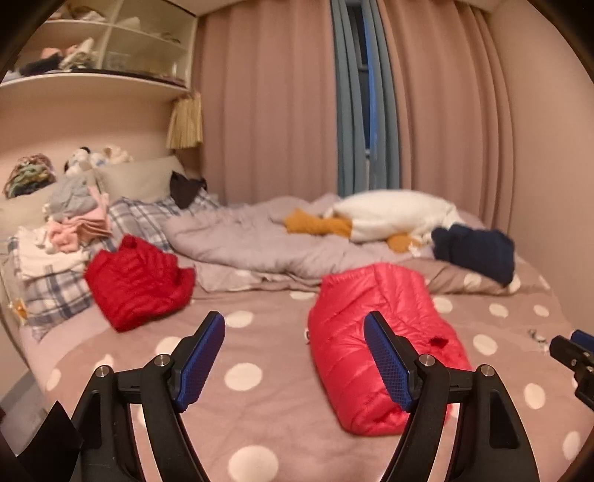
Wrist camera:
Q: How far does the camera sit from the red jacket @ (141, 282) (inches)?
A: 20.0 in
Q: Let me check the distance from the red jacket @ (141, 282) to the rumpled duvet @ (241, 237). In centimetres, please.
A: 43.4 cm
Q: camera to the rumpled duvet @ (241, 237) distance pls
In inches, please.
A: 34.1 in
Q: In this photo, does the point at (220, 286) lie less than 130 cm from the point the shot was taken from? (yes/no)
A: yes
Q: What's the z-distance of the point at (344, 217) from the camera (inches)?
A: 30.4 in
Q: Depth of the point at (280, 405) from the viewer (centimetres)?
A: 29.6 cm
